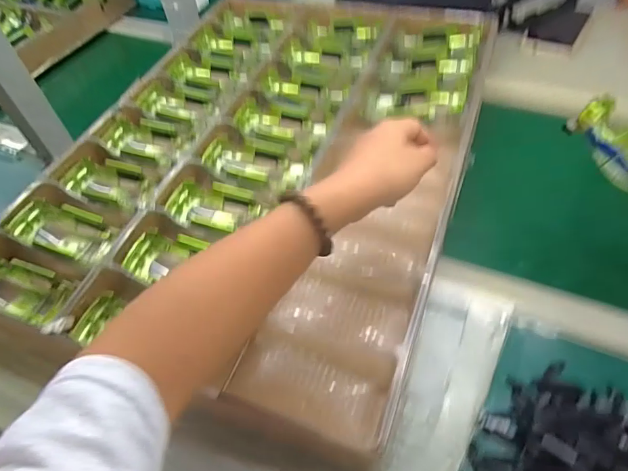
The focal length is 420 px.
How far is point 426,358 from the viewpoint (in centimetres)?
37.5

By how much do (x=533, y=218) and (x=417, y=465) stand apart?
36.5 cm

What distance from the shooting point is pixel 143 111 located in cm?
59.9

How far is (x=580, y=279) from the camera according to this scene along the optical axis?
0.493 meters

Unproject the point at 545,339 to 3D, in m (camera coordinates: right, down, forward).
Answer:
(0.211, 0.096, 0.377)

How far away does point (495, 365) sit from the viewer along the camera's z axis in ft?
1.206

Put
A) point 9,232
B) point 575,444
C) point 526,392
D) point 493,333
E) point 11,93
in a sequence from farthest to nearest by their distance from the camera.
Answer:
point 11,93 > point 9,232 > point 493,333 > point 526,392 > point 575,444

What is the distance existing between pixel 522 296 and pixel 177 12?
2.293 feet

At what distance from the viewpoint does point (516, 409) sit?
343 mm

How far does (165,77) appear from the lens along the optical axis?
2.041 feet

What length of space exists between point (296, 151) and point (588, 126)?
1.006ft

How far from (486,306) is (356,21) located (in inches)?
20.20

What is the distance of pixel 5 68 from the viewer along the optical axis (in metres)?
0.513

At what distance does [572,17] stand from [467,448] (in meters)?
0.683

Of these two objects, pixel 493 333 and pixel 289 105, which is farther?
pixel 289 105

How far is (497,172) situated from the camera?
22.65 inches

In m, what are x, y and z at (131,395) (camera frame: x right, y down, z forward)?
(-0.098, 0.087, 0.218)

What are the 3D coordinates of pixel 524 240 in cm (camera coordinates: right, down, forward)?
(27.0, 0.9, 54.6)

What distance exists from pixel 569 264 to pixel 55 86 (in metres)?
0.882

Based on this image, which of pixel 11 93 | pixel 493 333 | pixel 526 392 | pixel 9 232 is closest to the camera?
pixel 526 392

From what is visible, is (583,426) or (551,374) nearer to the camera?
(583,426)

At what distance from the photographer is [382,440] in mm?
289
